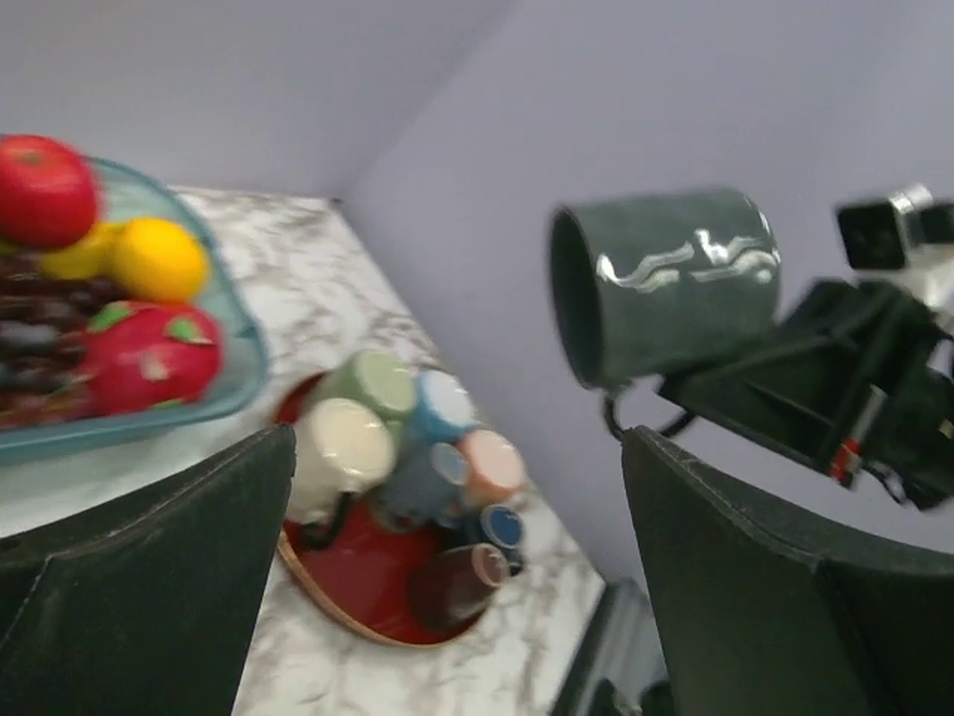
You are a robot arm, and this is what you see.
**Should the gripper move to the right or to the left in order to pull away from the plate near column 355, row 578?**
Right.

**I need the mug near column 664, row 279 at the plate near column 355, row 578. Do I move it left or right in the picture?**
Left.

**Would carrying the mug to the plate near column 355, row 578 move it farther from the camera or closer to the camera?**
Farther.

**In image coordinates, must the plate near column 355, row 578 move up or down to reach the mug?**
Up.

